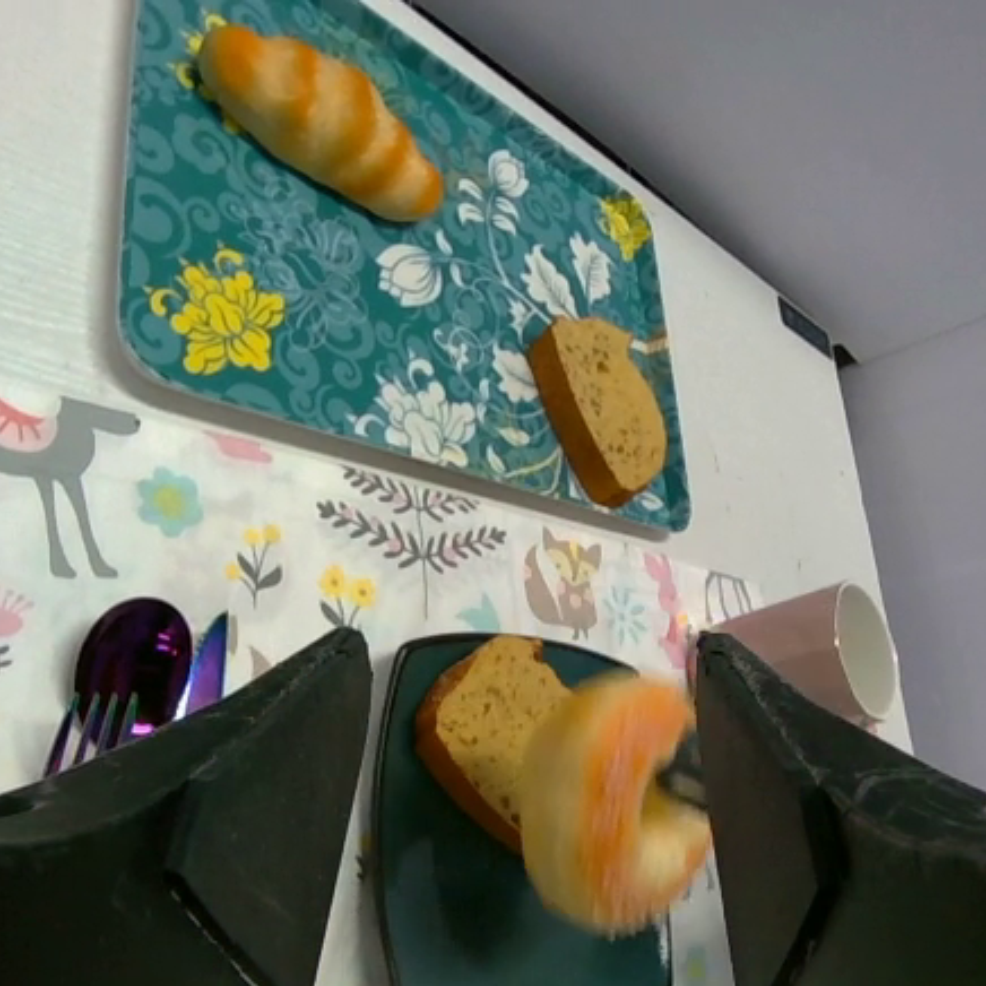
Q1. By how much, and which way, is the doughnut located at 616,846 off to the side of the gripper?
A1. right by 0.9in

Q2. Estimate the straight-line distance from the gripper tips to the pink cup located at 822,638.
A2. 15.1in

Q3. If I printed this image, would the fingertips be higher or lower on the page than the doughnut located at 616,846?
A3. higher

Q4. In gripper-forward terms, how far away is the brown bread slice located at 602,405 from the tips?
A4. 12.7in

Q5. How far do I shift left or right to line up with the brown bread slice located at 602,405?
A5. right by 1.1in

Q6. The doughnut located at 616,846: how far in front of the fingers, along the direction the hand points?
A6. 1.1in

